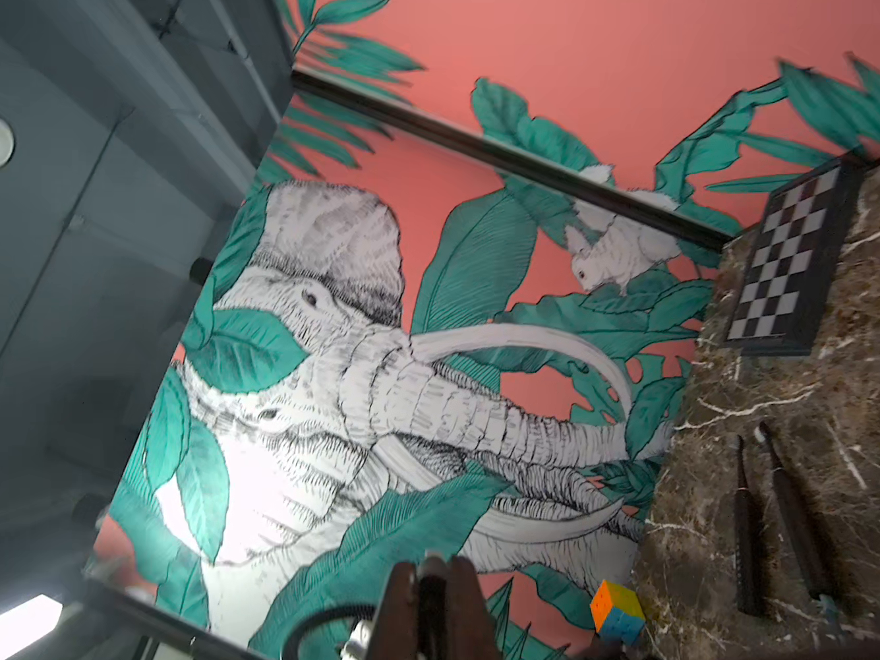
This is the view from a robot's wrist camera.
What is the length of the chessboard @ (x=780, y=306) at its widest or tallest, whichever is longer in m?
Answer:
0.256
Compared to 0.05 m, is the chessboard @ (x=780, y=306) wider?
Answer:
yes
